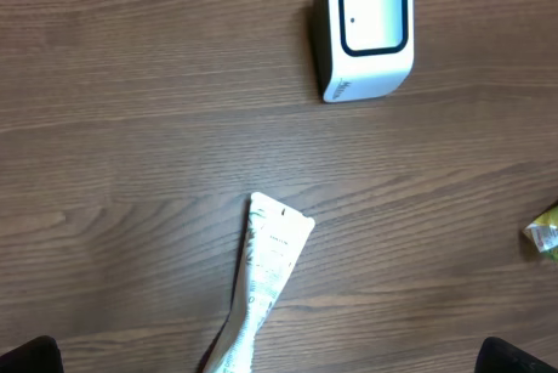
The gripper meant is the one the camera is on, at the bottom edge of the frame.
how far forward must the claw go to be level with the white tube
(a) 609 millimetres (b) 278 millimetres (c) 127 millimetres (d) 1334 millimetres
b
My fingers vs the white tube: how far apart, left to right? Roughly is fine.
Right 18 millimetres
